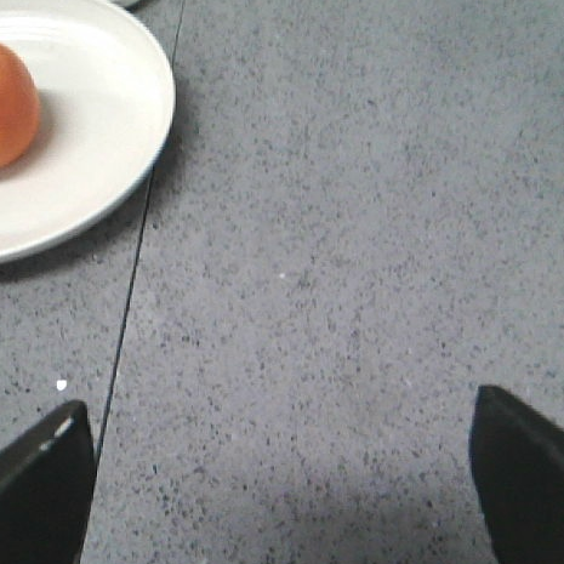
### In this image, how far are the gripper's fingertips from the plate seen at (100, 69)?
30.3 cm

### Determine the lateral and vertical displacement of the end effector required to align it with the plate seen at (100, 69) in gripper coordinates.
left 10.6 cm; up 6.1 cm

